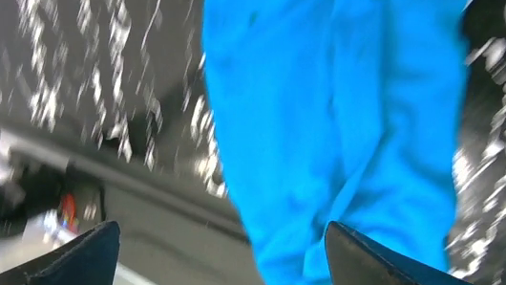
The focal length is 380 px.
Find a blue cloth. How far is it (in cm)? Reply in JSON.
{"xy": [334, 47], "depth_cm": 26.0}
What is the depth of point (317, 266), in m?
0.311
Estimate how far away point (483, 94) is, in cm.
22.7
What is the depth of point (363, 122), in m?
0.264
